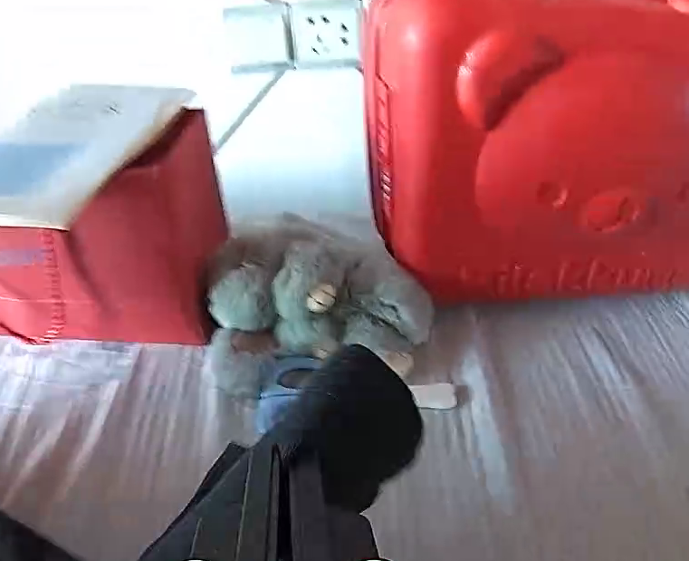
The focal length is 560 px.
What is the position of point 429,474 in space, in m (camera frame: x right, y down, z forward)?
(0.054, 0.117, 0.323)

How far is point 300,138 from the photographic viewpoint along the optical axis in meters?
0.700

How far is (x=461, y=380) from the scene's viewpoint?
0.381 metres

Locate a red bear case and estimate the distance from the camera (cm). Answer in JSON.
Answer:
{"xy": [565, 139], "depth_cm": 33.6}

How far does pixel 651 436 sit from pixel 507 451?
110mm

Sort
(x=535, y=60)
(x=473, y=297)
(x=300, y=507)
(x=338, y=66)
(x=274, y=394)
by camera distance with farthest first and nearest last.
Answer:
(x=338, y=66) > (x=473, y=297) > (x=274, y=394) > (x=535, y=60) > (x=300, y=507)

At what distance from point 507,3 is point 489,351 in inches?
9.51

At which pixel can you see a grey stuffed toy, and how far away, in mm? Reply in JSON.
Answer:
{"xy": [310, 294], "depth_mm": 384}

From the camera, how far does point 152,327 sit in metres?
0.408

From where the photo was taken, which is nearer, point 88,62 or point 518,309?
point 518,309

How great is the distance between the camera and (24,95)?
66.8 centimetres

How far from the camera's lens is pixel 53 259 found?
0.361 metres

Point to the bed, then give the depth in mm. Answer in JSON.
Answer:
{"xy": [599, 429], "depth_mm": 343}

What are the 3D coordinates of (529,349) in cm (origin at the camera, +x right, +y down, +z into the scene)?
(14.0, 5.0, 40.4)

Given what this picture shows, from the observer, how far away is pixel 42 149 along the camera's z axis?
34.0 cm

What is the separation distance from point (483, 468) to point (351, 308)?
0.143m

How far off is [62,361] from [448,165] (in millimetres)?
325

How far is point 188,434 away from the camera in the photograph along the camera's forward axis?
13.68 inches

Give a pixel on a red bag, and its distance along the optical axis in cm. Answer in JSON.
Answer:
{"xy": [84, 266], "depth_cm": 36.8}

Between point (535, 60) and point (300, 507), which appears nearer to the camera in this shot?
point (300, 507)

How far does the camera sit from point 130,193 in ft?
1.093
